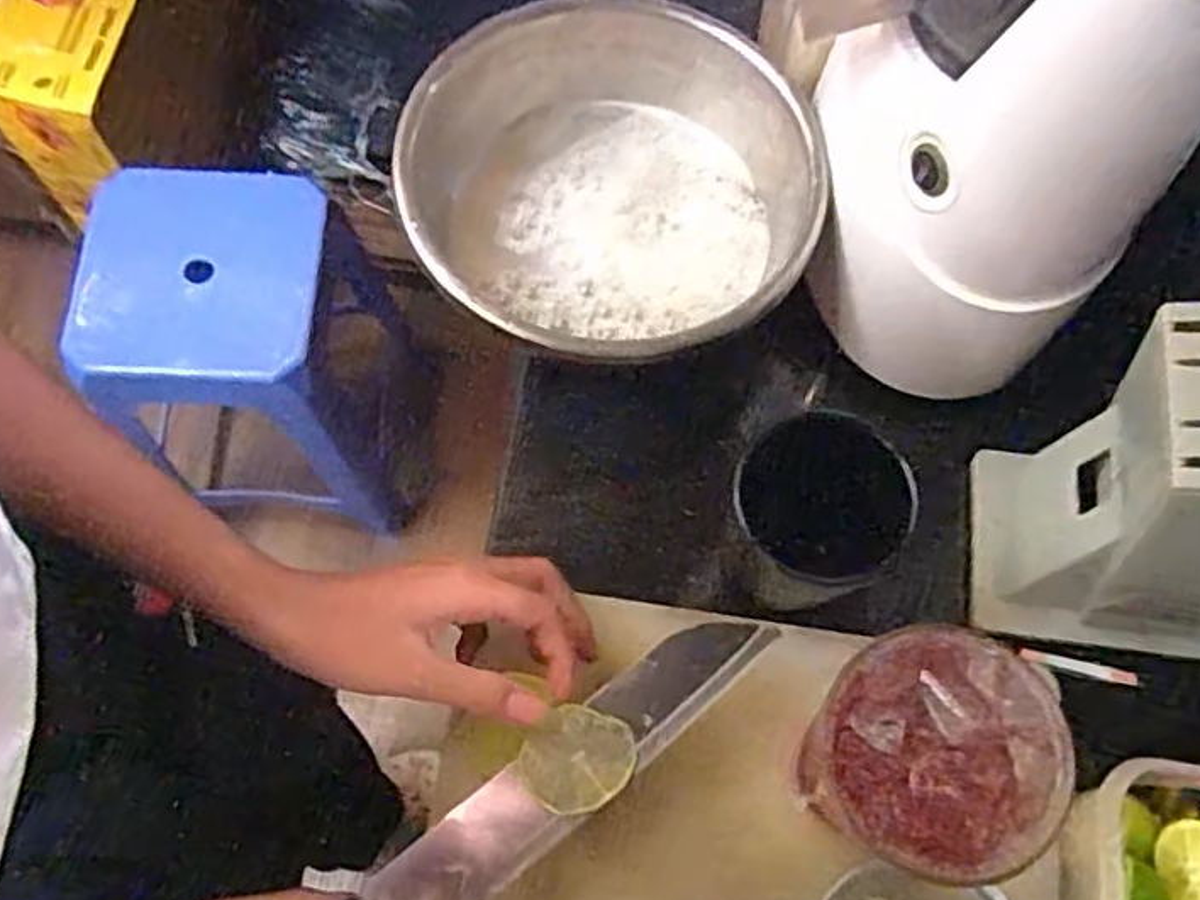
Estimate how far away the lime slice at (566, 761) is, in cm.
41.7
